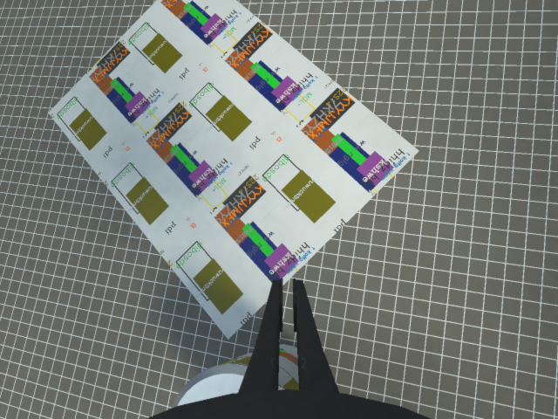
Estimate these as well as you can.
Q1. Looking at this photo, what's the depth of the point at (32, 17)?
A: 7.0 centimeters
B: 13.1 centimeters
C: 45.9 centimeters
D: 24.6 centimeters
A1. C

Q2. Please tell me the depth of the point at (355, 54) as seen from the camera.
A: 35.1 centimeters
B: 20.3 centimeters
C: 11.7 centimeters
A2. A

Q3. Find the real distance, not the image one, between the point at (36, 256) and the point at (485, 266).
A: 80.1 centimeters
B: 38.8 centimeters
A3. B

Q4. how far away is the point at (485, 266) from the camera in this shot
A: 41.6 centimeters
B: 29.3 centimeters
C: 20.6 centimeters
A4. B

Q5. What's the as-the-crow-flies distance from the point at (26, 4) to the point at (32, 17)?
A: 3.9 centimeters
B: 2.1 centimeters
A5. B

Q6. From where this photo was taken, how far away is the point at (221, 333)?
A: 9.7 centimeters
B: 33.1 centimeters
C: 17.9 centimeters
A6. B

Q7. Looking from the camera, how much further away is the point at (26, 4) than the point at (36, 256)?
A: 7.4 centimeters
B: 4.0 centimeters
A7. A

